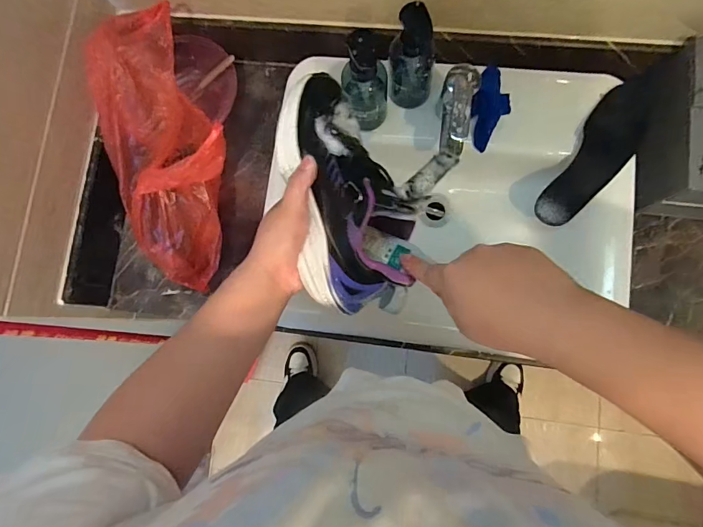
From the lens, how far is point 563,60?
677 millimetres

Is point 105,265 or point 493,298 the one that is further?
point 105,265

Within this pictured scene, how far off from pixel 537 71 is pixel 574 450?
1.195m

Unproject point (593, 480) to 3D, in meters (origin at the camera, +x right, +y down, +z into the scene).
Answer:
(0.743, 0.669, 1.290)

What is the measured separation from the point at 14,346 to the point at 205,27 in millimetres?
598

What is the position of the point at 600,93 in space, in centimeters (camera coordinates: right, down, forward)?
(37.6, -25.6, 63.2)

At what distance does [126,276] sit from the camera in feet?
2.521

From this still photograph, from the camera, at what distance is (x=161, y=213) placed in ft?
2.005

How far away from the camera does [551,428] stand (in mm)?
1390

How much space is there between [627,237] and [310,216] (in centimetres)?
48.5

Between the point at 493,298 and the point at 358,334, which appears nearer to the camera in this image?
the point at 493,298

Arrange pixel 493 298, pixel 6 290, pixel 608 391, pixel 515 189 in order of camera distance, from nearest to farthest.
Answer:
pixel 608 391 → pixel 493 298 → pixel 6 290 → pixel 515 189

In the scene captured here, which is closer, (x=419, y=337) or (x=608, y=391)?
(x=608, y=391)

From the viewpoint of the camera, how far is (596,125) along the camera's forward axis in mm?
613

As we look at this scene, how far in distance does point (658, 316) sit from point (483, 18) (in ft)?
1.805

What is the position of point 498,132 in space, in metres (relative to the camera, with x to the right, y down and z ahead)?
(0.249, -0.221, 0.709)

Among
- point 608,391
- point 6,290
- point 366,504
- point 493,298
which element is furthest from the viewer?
point 6,290

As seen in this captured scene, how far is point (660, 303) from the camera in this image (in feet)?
2.248

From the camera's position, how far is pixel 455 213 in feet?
2.493

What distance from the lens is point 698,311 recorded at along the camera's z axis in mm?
678

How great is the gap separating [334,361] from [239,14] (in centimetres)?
100.7

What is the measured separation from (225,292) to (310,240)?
96mm

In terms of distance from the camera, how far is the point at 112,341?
797mm
